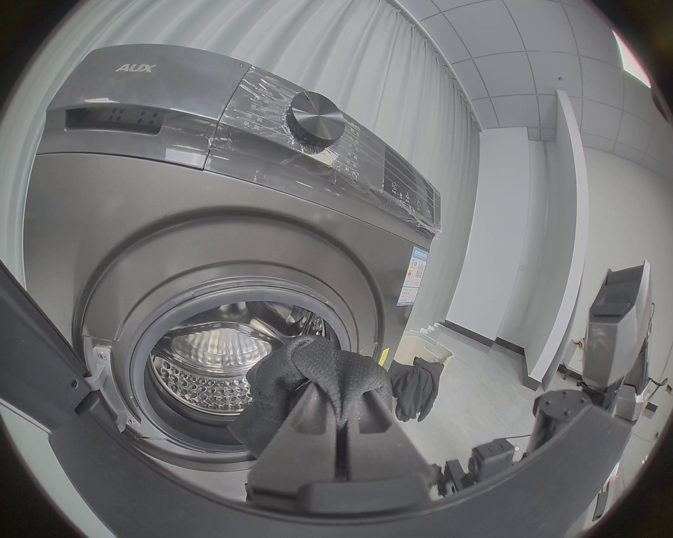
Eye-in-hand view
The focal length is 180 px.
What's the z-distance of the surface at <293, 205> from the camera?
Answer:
Looks like 16.9 cm.
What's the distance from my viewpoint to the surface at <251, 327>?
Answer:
Around 48.2 cm.
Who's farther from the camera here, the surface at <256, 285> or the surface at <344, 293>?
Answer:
My answer is the surface at <344, 293>.
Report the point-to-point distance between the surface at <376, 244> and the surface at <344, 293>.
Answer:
8.1 cm
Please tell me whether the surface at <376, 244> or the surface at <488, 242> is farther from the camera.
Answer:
The surface at <488, 242> is the more distant one.
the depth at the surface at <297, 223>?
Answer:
18.0 cm from the camera.
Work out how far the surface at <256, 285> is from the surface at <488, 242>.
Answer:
Close to 258.8 cm.
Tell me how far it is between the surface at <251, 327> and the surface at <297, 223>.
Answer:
Looks like 42.2 cm.
